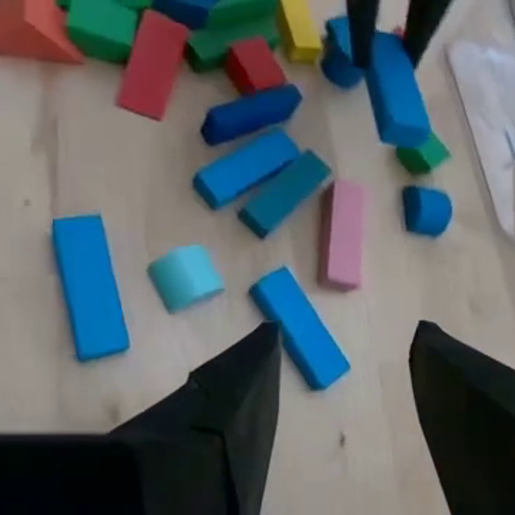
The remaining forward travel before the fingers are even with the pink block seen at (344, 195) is 22.8 cm.
